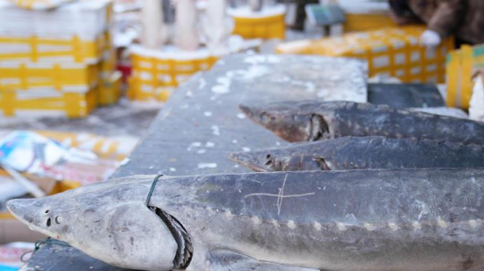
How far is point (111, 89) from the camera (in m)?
5.984
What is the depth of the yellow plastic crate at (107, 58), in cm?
595.3
